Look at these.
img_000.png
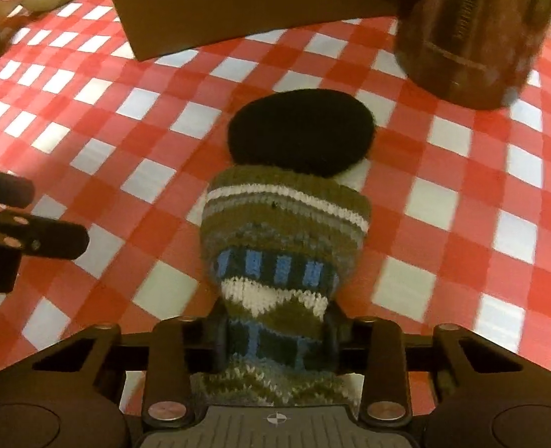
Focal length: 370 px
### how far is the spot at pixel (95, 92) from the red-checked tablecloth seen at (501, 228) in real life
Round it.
0.31 m.

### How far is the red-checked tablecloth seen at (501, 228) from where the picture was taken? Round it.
0.19 m.

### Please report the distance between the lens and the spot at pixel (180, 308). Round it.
0.18 m.

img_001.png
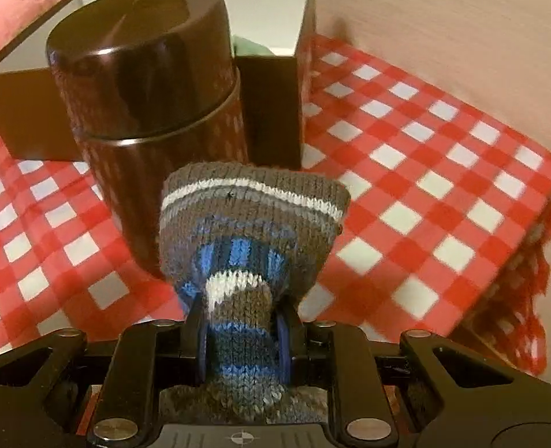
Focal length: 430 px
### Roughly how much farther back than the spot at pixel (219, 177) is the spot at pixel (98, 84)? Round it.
0.04 m.

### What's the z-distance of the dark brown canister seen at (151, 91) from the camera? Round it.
0.20 m.

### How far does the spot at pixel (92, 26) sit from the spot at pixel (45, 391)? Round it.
0.21 m.

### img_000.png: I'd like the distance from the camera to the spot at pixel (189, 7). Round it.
0.25 m.

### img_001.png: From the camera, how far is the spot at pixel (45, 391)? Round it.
0.06 m.

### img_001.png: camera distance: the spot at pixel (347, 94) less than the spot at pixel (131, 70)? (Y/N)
N.

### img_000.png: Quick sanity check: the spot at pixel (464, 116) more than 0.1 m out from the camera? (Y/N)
Y.

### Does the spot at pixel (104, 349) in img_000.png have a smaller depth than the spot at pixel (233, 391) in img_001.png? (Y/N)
Y.

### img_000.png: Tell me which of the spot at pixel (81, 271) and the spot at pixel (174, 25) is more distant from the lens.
The spot at pixel (174, 25).

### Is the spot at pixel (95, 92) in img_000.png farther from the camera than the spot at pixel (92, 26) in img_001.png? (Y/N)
Y.

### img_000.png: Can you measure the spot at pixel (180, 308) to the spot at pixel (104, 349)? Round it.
0.11 m.

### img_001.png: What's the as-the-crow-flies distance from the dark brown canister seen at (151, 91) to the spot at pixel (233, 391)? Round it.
0.16 m.

